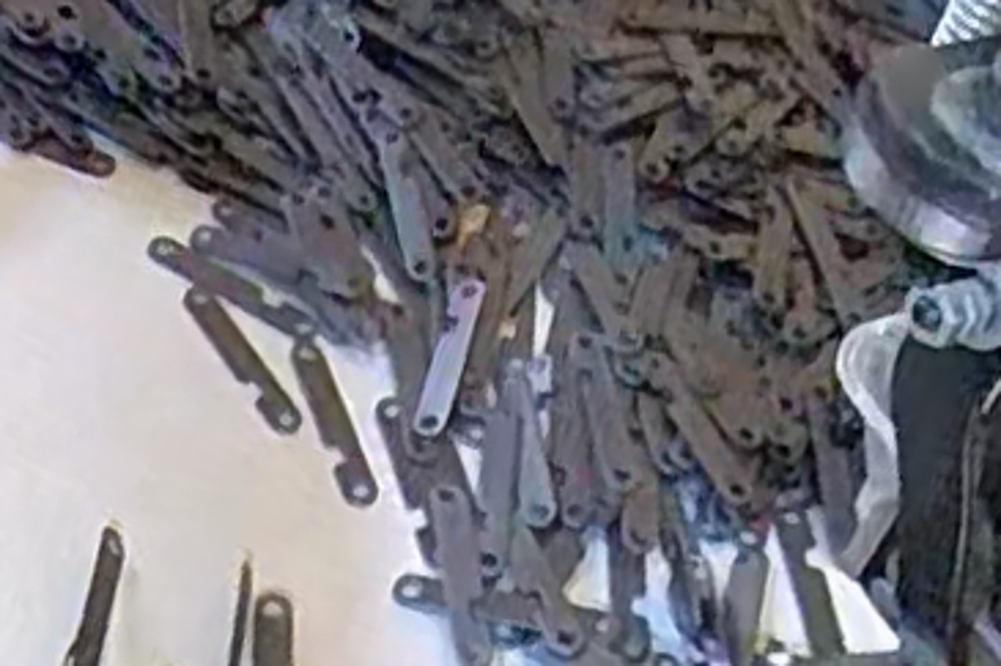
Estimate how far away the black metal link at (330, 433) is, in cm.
39.9
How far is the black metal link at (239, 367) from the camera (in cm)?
41.0
